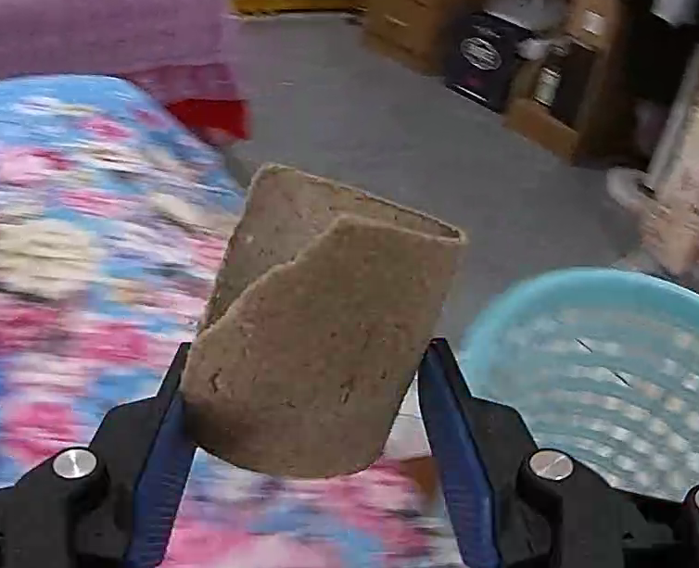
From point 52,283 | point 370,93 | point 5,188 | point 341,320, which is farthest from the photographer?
point 370,93

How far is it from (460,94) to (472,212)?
0.815m

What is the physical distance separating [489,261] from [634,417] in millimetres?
853

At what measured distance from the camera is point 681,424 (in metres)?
0.358

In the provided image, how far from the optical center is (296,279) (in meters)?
0.092

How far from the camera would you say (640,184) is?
1.574 metres

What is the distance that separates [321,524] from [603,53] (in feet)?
5.397

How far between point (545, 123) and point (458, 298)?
0.906 m

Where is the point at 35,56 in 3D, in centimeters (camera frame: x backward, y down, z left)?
(-83.7, -38.7, 54.8)

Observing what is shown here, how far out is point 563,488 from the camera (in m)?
0.072

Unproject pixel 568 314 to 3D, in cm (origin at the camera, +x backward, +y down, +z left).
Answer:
(-33.8, 2.1, -13.6)

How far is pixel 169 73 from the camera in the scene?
3.276 ft

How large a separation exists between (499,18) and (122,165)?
6.216 feet

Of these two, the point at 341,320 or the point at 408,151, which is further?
the point at 408,151

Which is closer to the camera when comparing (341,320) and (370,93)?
(341,320)

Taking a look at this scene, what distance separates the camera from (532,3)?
1776 mm

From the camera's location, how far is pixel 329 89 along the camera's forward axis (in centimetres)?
184.2

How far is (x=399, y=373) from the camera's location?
0.104 metres

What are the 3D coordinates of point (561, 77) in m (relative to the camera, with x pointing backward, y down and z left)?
(-1.642, -0.634, -0.680)

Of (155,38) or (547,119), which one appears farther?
(547,119)

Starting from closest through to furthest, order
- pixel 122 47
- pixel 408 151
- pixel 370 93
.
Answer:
1. pixel 122 47
2. pixel 408 151
3. pixel 370 93

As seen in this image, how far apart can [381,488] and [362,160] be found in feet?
4.356

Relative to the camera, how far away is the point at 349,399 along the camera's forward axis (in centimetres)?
10.0
